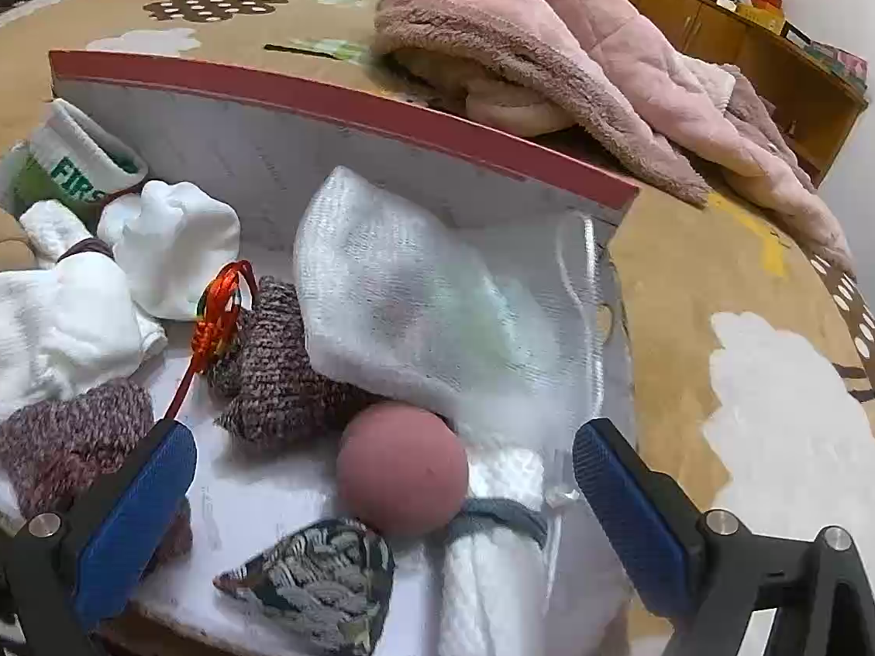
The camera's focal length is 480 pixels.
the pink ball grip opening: 4.0 cm
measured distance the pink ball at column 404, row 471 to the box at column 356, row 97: 12.7 cm
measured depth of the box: 16.3 cm
